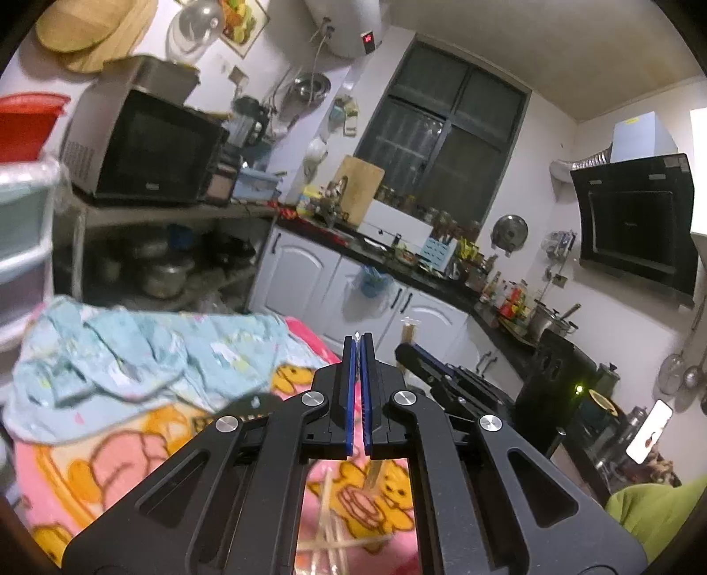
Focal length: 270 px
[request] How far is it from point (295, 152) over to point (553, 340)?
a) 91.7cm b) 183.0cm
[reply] b
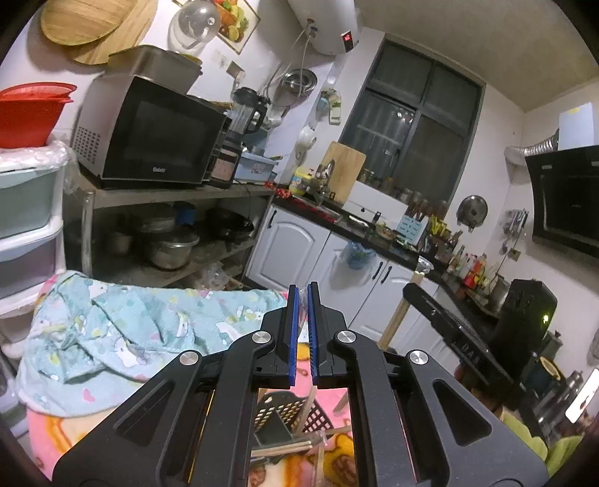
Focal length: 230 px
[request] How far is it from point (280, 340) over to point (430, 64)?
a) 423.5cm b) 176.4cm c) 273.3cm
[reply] c
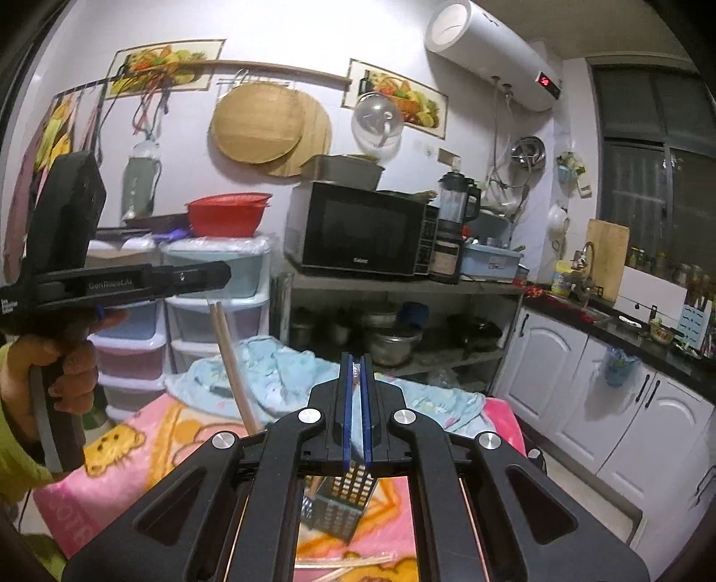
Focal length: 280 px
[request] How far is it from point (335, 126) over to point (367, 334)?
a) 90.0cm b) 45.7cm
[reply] a
